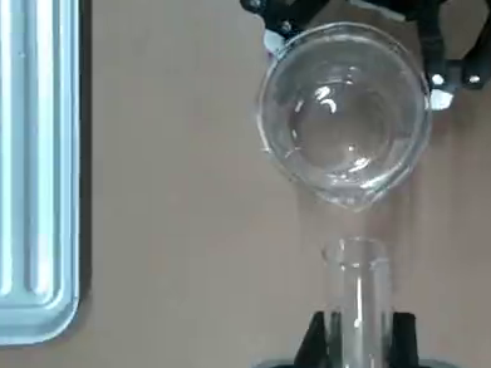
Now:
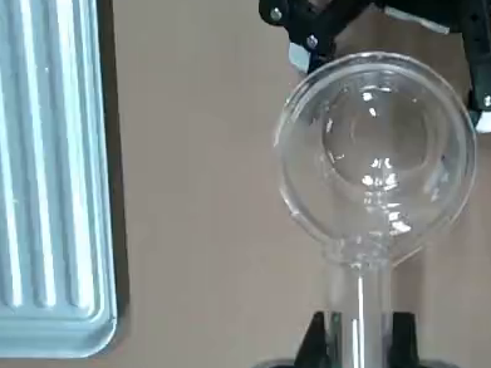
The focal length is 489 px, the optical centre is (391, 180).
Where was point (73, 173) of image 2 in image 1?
[41, 156]
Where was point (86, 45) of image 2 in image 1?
[64, 35]
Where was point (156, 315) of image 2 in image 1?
[118, 300]
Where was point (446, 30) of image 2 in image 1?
[402, 18]
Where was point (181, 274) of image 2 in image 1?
[146, 256]
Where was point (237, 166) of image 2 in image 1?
[207, 150]
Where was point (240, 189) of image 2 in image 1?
[208, 172]
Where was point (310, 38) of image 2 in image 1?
[285, 24]
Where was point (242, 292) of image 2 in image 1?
[207, 273]
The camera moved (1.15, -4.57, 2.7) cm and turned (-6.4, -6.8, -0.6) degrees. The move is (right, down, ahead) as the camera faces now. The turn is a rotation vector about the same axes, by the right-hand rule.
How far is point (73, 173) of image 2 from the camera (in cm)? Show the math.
In image 1: (41, 156)
Lens distortion: small
Corrected for the turn = (41, 156) rotated by (6.4, 6.8, 0.6) degrees = (119, 101)
Disparity in y = 101 − 173 = -72 px
Pixels from centre = 101 − 180 = -79 px
Depth = (focal length × move down − pixels from centre × move ahead) ÷ disparity = (489 × (-4.57) − (-79) × 2.7) ÷ (-72) = (-2234.73 − (-213.3)) ÷ (-72) = -2021.43 ÷ (-72) = 28.1 cm
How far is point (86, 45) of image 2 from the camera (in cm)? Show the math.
In image 1: (64, 35)
Lens distortion: small
Corrected for the turn = (64, 35) rotated by (6.4, 6.8, 0.6) degrees = (133, -17)
Disparity in y = -17 − 45 = -62 px
Pixels from centre = -17 − 180 = -197 px
Depth = (focal length × move down − pixels from centre × move ahead) ÷ disparity = (489 × (-4.57) − (-197) × 2.7) ÷ (-62) = (-2234.73 − (-531.9)) ÷ (-62) = -1702.83 ÷ (-62) = 27.5 cm
